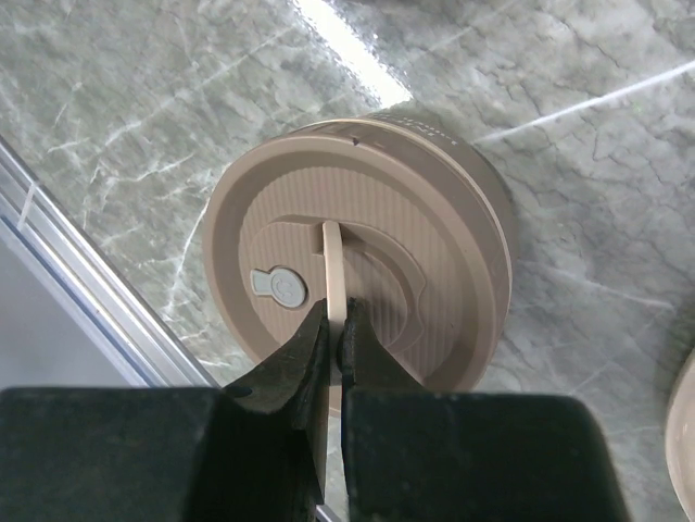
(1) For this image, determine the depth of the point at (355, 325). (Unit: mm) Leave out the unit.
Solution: 118
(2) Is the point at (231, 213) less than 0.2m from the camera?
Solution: Yes
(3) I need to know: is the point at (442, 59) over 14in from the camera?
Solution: No
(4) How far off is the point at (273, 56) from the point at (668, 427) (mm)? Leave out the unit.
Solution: 229
